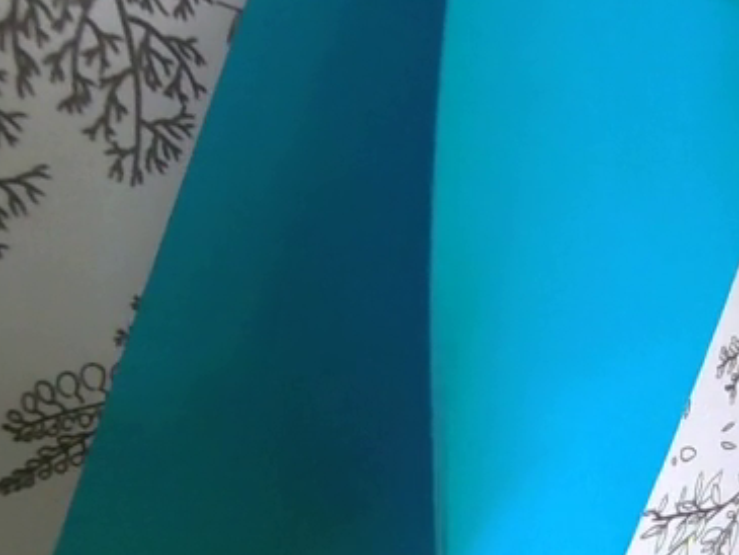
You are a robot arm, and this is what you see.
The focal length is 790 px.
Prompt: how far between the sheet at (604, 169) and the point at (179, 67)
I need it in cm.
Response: 6.0

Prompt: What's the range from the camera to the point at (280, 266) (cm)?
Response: 8.2

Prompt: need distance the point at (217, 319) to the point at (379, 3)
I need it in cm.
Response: 3.6

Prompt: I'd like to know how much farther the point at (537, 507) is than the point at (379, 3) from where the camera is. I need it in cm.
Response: 3.3

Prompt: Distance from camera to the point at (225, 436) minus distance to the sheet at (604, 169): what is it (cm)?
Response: -2.3

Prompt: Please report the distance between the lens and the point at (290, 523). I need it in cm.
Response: 9.0

